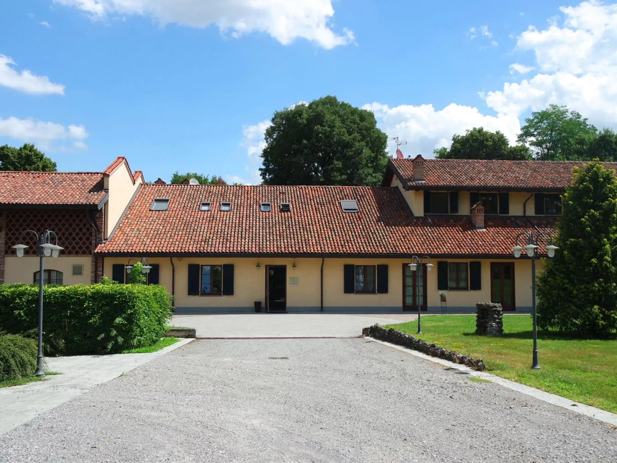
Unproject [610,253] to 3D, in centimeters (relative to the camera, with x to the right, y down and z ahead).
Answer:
(789, 57, 1547)

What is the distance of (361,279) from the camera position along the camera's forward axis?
87.9 ft

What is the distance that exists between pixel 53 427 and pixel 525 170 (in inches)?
1150

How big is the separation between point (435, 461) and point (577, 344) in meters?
9.85

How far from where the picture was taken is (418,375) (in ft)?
35.2

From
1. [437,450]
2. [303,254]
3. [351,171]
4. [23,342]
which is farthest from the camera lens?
[351,171]

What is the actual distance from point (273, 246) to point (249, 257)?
1.16m

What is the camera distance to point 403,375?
35.2 feet

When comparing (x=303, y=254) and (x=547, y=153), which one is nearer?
(x=303, y=254)

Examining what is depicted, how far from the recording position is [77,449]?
5.96m

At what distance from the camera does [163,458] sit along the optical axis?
5.63 metres

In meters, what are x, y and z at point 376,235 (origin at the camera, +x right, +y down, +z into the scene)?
(3.14, 0.19, 27.60)

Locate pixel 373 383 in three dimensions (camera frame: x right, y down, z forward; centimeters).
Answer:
(108, 253, 987)

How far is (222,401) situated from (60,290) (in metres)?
7.36

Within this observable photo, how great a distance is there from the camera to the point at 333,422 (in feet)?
23.2

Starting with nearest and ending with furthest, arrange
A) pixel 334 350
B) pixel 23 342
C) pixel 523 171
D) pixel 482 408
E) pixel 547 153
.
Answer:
pixel 482 408 → pixel 23 342 → pixel 334 350 → pixel 523 171 → pixel 547 153

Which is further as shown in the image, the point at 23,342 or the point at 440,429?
the point at 23,342

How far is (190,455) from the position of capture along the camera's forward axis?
5.72m

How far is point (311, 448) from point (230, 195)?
25.6 meters

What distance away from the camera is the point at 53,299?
13.9 m

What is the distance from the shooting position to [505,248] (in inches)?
1048

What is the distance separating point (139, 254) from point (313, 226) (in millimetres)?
8006

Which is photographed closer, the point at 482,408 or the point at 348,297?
the point at 482,408
